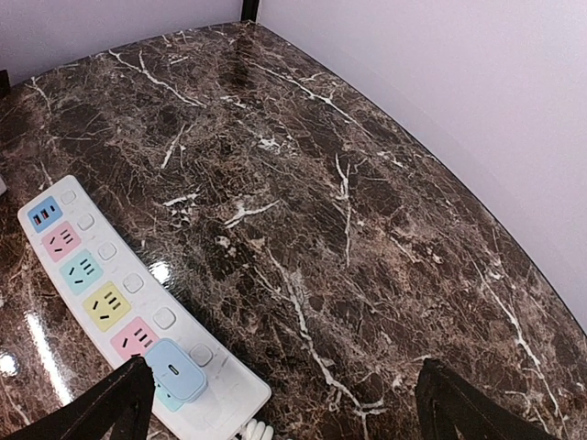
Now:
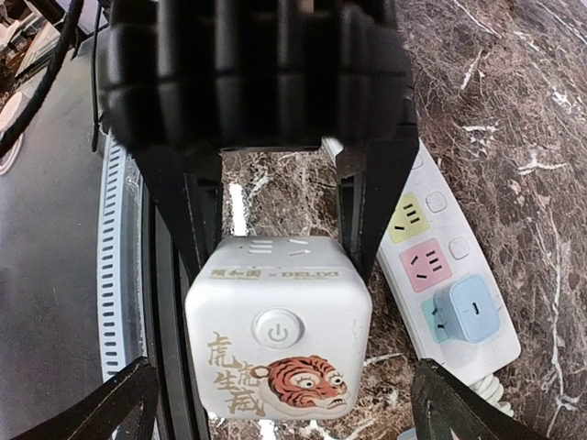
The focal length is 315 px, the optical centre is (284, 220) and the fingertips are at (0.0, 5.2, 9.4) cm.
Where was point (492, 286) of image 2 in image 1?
[210, 342]
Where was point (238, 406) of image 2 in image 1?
out of view
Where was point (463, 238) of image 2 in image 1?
[166, 308]
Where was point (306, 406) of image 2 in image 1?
out of view
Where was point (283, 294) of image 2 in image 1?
out of view
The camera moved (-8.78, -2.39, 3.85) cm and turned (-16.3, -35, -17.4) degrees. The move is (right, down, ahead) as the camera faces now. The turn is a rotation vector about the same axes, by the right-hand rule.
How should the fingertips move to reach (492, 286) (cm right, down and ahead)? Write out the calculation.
Same point in image 1: (210, 342)
Lens distortion: too large to triangulate
Estimated depth: about 20.3 cm
Right of the camera: about 16.1 cm
Down from the camera: about 5.1 cm
From the fingertips = (right, down, depth) - fingertips = (16.1, 5.1, 20.3) - (0.0, 5.2, 9.4) = (16.1, -0.1, 10.9) cm
Between the fingers? no
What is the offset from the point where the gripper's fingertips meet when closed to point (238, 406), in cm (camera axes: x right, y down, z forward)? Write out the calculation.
Same point in image 1: out of view, so can't triangulate
Estimated depth: about 9.5 cm
Right of the camera: about -1.6 cm
Down from the camera: about 6.4 cm
From the fingertips = (right, down, depth) - fingertips = (-1.6, 6.4, 9.5) - (0.0, 5.2, 9.4) = (-1.6, 1.2, 0.1) cm
Between the fingers? maybe
